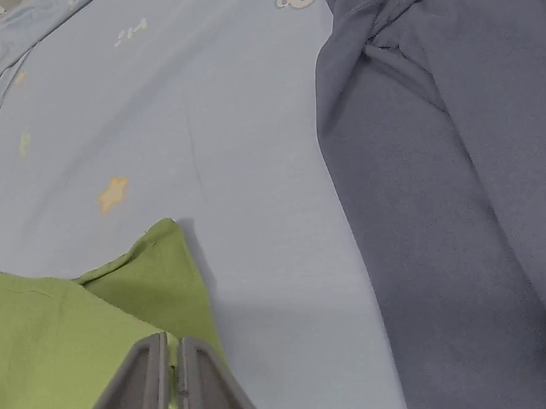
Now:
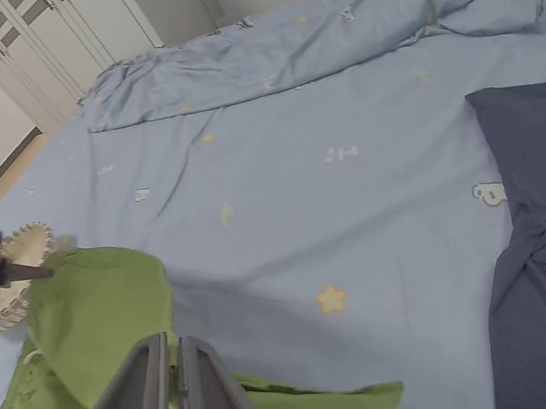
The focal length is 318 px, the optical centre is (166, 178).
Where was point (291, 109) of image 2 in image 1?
[92, 15]
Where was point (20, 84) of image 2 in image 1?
out of view
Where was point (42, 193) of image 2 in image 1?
out of view
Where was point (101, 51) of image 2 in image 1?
out of view
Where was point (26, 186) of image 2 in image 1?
out of view
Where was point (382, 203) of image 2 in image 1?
[167, 60]
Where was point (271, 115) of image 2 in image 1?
[75, 29]
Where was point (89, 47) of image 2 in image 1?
out of view
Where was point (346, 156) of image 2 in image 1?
[134, 31]
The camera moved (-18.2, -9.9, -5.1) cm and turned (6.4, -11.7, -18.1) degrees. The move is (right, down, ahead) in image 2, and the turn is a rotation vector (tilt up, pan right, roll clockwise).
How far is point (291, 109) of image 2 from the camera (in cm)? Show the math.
In image 1: (92, 15)
Lens distortion: too large to triangulate
Depth: about 59.8 cm
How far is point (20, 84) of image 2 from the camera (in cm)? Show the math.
In image 1: out of view, so can't triangulate
Depth: about 211.2 cm
